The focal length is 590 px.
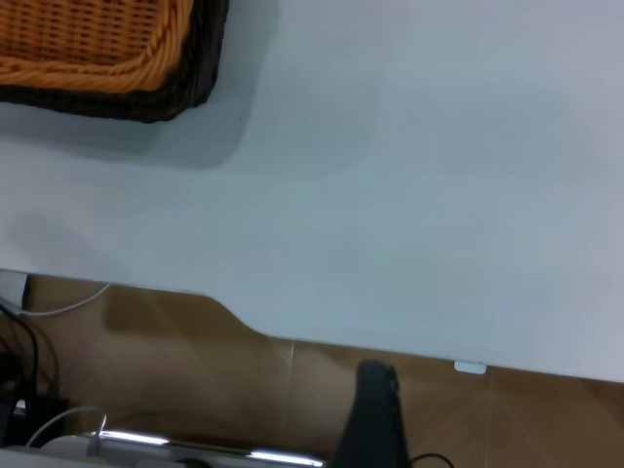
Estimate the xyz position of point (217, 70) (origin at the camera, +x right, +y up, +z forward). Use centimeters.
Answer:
(-7.0, 13.3, 46.9)

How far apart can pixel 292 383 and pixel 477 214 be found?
2.446 feet

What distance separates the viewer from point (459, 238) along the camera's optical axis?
1.410 ft

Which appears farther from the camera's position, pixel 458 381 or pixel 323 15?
pixel 458 381

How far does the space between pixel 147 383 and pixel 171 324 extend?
4.63 inches

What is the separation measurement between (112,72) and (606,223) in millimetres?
345

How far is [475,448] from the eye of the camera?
1101 mm

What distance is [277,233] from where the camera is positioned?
443 mm

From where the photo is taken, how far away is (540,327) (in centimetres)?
41.5

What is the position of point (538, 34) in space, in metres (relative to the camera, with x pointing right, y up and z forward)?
(0.173, 0.153, 0.448)

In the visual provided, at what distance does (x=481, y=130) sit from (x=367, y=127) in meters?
0.084

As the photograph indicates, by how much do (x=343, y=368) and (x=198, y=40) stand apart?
810mm

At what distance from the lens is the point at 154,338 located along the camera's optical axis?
113.4 cm

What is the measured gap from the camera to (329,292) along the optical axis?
1.421 feet

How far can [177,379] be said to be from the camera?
1119mm

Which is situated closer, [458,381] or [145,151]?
[145,151]

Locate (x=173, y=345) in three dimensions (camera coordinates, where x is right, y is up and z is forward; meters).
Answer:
(-0.253, -0.203, 1.129)

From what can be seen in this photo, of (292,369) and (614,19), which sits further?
(292,369)

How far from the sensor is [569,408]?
109.5 centimetres

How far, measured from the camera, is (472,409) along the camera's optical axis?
1.108 m

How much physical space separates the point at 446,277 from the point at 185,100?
0.221 metres
